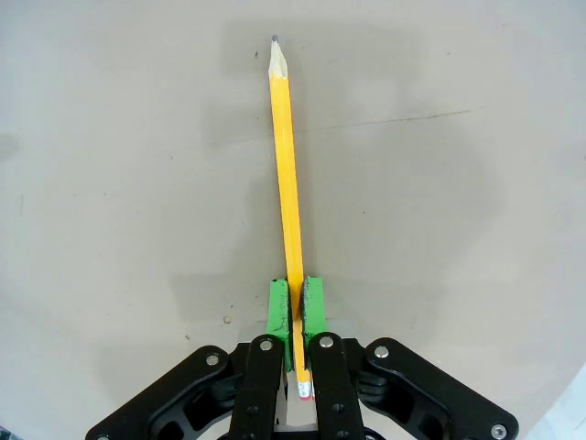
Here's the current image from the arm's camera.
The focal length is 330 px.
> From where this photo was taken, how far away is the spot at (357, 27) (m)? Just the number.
0.107
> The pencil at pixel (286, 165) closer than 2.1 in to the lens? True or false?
False
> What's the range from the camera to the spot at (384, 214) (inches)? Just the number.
5.4
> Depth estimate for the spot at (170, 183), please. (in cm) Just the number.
13.1
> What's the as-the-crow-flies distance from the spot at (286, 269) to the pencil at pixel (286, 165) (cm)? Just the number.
4.7
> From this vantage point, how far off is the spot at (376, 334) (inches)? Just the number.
6.4
